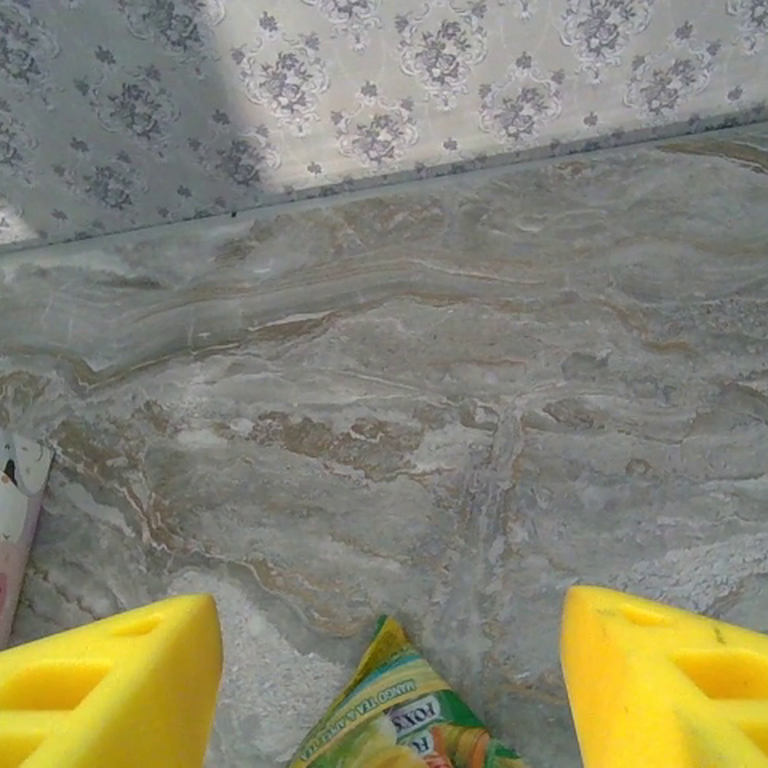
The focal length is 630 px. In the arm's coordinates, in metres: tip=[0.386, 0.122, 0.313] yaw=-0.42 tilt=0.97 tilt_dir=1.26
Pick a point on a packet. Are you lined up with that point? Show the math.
Packet: at (399, 716)
Going straight down, the gripper lands at: (478, 704)
Offset right in the image ≈ -0.039 m
Offset up in the image ≈ -0.005 m
Image right, in the arm's axes = (cos(yaw), sin(yaw)) = (cos(-0.42), sin(-0.42)) = (0.913, -0.408)
Image up, in the arm's axes = (-sin(yaw), cos(yaw)) = (0.408, 0.913)
Move = offset right * image right + offset up * image up = -0.039 * (0.913, -0.408) + (-0.005) * (0.408, 0.913) = (-0.038, 0.011) m
Goal = tip + move = (0.386, 0.122) + (-0.038, 0.011) = (0.348, 0.133) m
Length of the move = sqrt((-0.038)^2 + 0.011^2) = 0.040 m
Lined up (within 0.02 m)? 0.040 >= 0.02, so no
